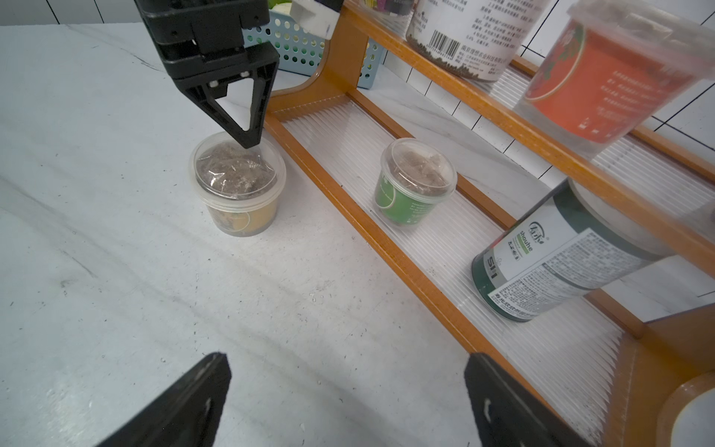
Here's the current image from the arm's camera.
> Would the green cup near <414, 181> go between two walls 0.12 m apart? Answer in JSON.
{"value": true}
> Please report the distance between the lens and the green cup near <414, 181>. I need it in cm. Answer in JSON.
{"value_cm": 23.7}
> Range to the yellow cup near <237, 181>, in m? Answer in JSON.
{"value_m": 0.212}
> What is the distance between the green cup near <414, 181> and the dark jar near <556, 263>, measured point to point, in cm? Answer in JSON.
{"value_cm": 12.6}
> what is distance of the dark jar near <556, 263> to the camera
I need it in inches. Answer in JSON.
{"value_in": 7.5}
